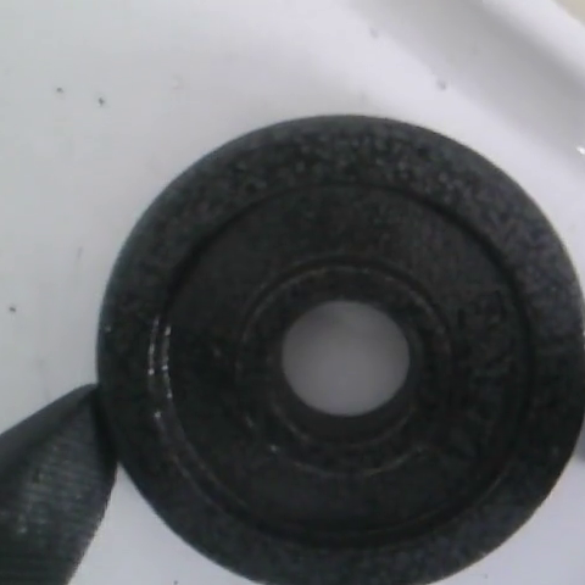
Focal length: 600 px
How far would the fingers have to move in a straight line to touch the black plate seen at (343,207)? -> 0.049 m
